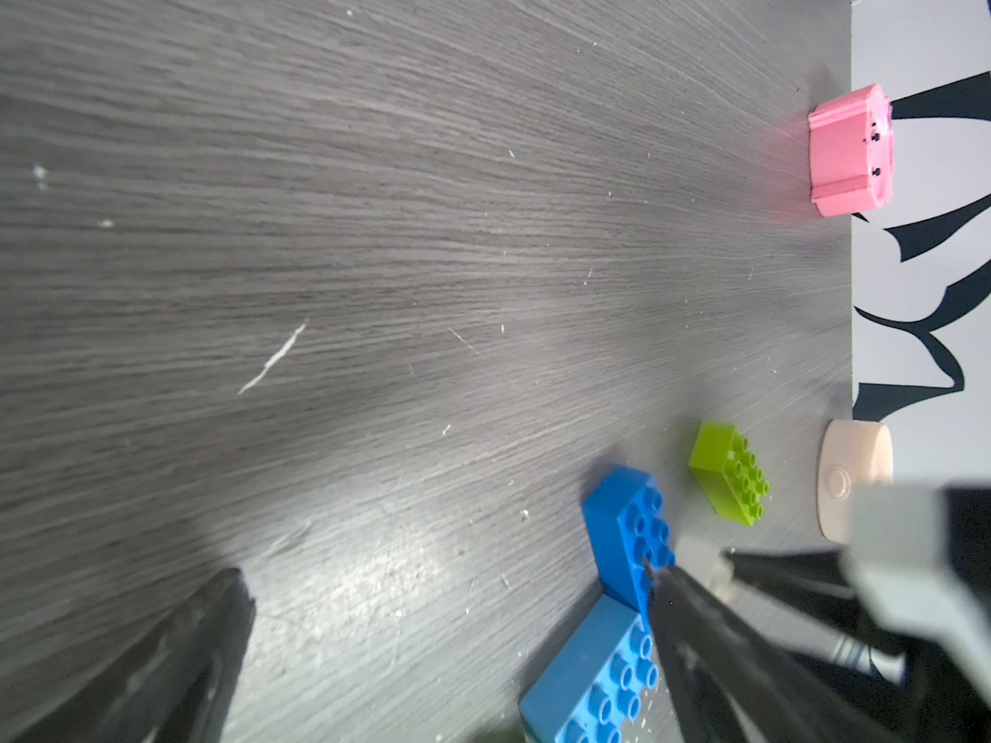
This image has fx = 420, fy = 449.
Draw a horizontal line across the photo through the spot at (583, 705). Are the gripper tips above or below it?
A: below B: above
B

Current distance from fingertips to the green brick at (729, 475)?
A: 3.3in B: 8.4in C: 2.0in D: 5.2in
B

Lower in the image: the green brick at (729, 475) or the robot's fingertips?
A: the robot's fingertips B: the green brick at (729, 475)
A

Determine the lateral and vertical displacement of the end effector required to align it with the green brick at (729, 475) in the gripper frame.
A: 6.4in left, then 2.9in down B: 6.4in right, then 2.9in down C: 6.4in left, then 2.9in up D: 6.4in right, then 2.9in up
B

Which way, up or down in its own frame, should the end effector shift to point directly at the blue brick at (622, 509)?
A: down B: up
A

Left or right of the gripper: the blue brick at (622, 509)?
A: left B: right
B

